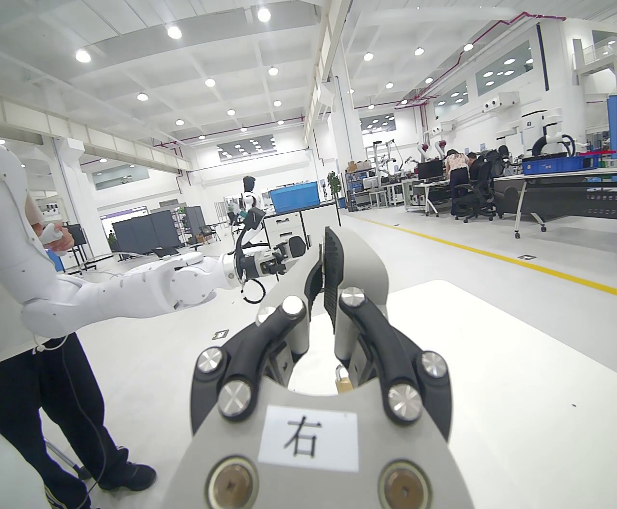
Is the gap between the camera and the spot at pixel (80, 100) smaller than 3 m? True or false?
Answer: False.
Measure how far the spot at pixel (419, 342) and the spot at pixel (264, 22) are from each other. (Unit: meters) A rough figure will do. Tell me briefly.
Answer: 4.2 m or so.
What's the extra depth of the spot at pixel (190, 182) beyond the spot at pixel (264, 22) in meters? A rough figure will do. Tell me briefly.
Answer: 2.8 m behind.
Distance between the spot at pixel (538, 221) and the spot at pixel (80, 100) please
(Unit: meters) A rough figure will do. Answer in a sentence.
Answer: I'd say 7.0 m.
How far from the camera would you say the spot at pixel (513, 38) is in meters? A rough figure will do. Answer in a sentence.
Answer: It's 4.0 m away.
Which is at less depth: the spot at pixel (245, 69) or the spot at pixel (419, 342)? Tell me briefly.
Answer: the spot at pixel (419, 342)
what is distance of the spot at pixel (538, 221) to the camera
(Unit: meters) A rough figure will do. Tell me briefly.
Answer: Approximately 2.5 m.
